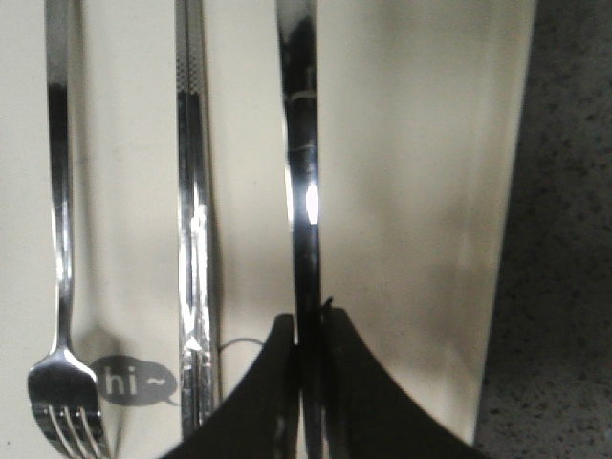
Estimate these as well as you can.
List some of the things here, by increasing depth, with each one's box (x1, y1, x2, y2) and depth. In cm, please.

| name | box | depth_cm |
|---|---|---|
| silver metal chopstick | [276, 0, 324, 459] | 9.0 |
| silver fork | [28, 0, 110, 459] | 15.6 |
| silver metal chopstick | [175, 0, 220, 437] | 16.0 |

